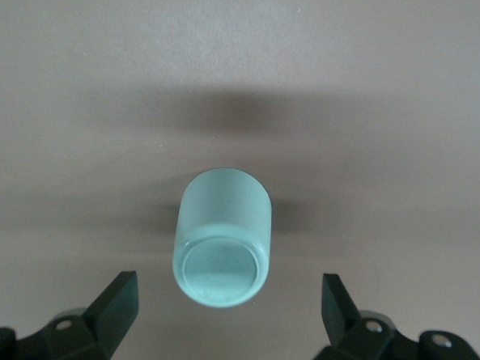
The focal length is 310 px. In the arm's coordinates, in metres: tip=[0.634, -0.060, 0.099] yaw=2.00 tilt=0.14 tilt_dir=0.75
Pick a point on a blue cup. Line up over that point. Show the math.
Blue cup: at (223, 228)
Going straight down, the gripper lands at: (233, 265)
Offset right in the image ≈ -0.005 m
Offset up in the image ≈ 0.021 m
Image right, in the arm's axes = (cos(yaw), sin(yaw)) = (cos(2.00), sin(2.00)) = (-0.416, 0.909)
Image up, in the arm's axes = (-sin(yaw), cos(yaw)) = (-0.909, -0.416)
Move = offset right × image right + offset up × image up = -0.005 × (-0.416, 0.909) + 0.021 × (-0.909, -0.416) = (-0.017, -0.013) m
New position = tip + move = (0.634, -0.060) + (-0.017, -0.013) = (0.617, -0.073) m
Distance to move = √((-0.017)² + (-0.013)²) = 0.021 m
Lined up before moving (within 0.02 m)? 0.021 ≥ 0.02, so no
